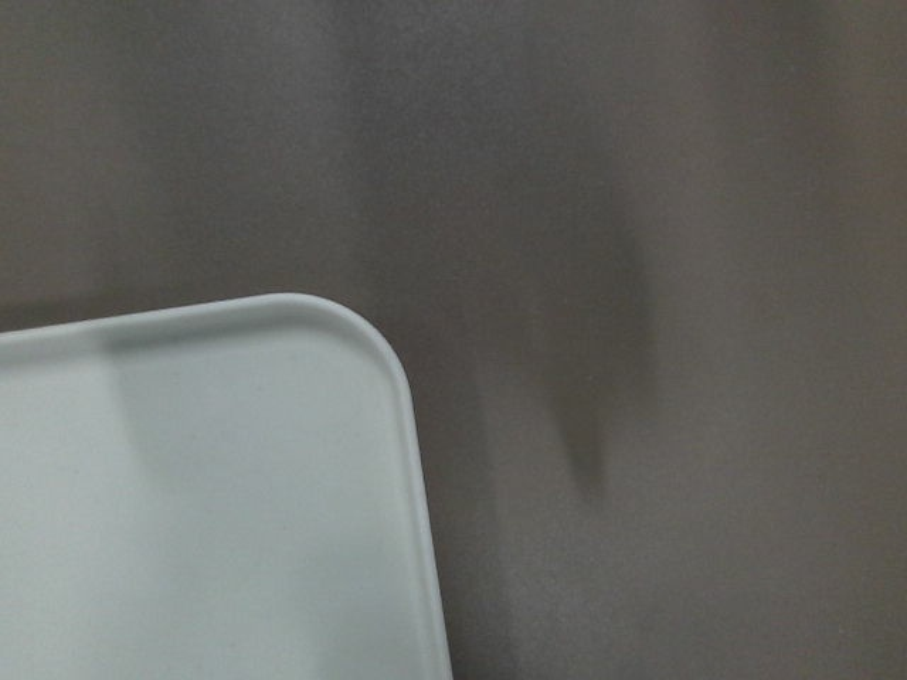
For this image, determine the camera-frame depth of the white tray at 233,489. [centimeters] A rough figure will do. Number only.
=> 20
